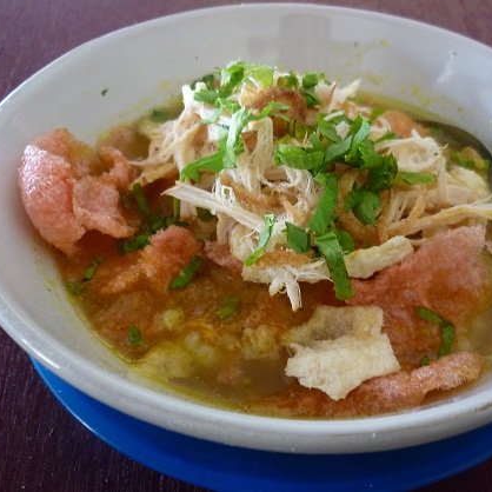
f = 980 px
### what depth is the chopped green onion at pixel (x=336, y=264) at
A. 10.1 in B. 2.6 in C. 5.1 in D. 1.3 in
A. 10.1 in

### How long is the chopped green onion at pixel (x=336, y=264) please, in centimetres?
1.8 cm

